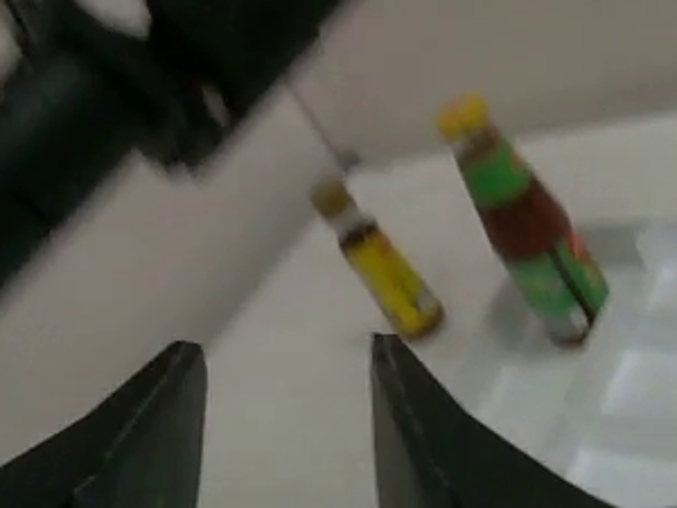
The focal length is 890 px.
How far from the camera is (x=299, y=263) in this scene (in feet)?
3.123

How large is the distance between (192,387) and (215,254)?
2.898ft

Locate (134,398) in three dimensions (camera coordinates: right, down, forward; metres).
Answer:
(-0.026, 0.018, 0.113)

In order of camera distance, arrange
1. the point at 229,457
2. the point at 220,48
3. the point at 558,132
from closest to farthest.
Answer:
the point at 220,48
the point at 229,457
the point at 558,132

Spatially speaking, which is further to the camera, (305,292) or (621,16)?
(305,292)

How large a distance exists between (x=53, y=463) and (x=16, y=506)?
0.50 inches

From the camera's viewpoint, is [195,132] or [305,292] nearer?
[195,132]

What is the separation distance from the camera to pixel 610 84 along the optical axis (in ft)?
2.724

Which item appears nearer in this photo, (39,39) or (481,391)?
(39,39)

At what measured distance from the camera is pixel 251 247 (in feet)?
3.446

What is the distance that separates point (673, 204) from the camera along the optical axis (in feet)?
2.178

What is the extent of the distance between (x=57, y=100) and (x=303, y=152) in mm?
815

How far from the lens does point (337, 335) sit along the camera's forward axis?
794 mm

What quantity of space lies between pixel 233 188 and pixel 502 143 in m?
0.544

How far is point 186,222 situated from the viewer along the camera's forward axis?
0.993 m

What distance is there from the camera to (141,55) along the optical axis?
308 millimetres

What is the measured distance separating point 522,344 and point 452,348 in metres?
0.064

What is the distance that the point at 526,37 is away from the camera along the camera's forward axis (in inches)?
33.17

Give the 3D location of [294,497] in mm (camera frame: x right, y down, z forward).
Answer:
(-33, 180, 658)

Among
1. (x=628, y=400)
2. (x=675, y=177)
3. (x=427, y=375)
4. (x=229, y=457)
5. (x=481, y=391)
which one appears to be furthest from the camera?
(x=229, y=457)

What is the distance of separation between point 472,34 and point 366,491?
47.3cm

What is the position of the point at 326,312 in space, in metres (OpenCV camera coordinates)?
(-0.012, 0.055, 0.836)

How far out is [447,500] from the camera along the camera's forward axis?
80 millimetres
